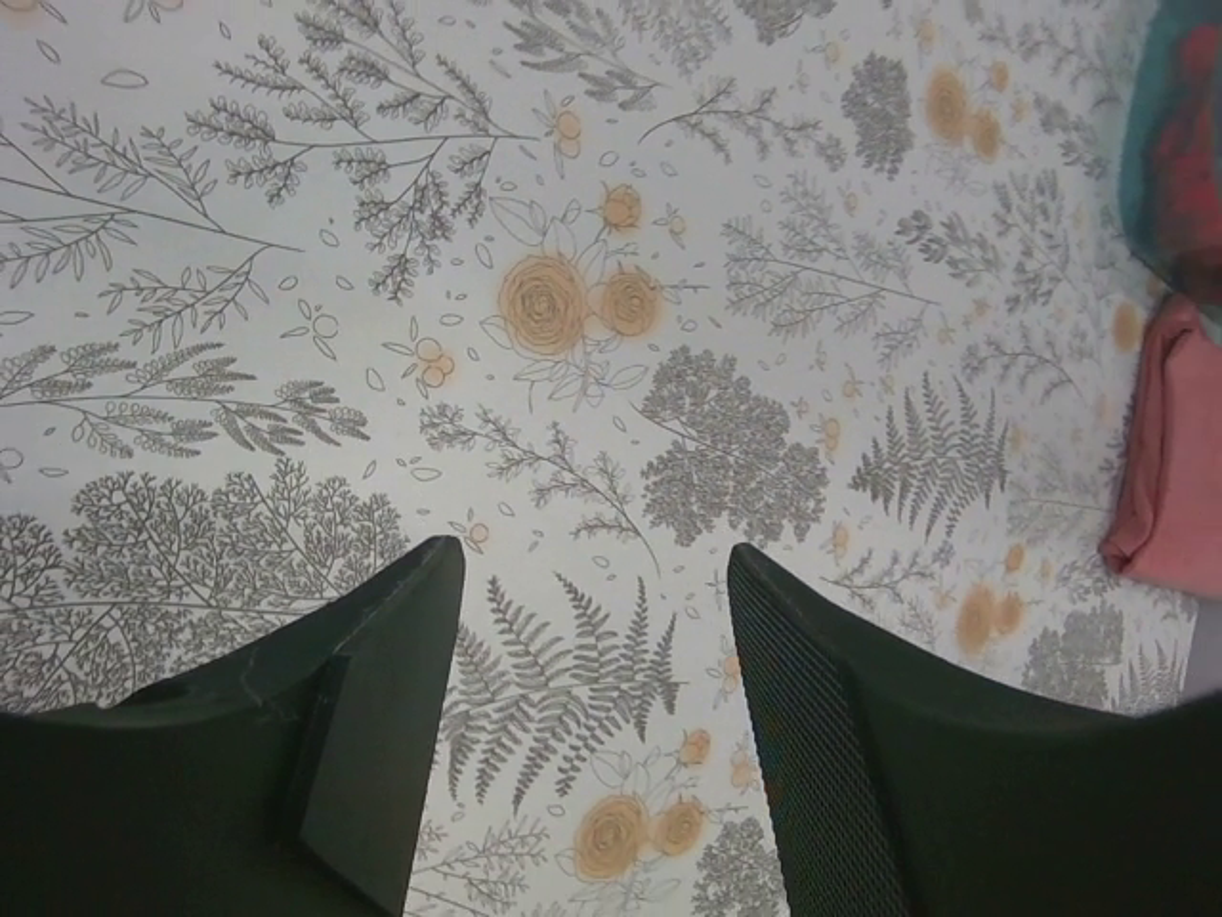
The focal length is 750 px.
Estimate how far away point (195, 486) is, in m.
0.235
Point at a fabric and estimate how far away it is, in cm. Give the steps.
Pixel: (1165, 539)
Edge pixels: (1161, 312), (1161, 583)
Span in pixels = 583 - 312 = 271 px
Real span ≈ 21.1 cm
Distance from the camera = focal length · real span / span in pixels = 750 · 21.1 / 271 = 58.4 cm
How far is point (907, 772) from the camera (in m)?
0.062
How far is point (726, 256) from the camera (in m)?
0.343
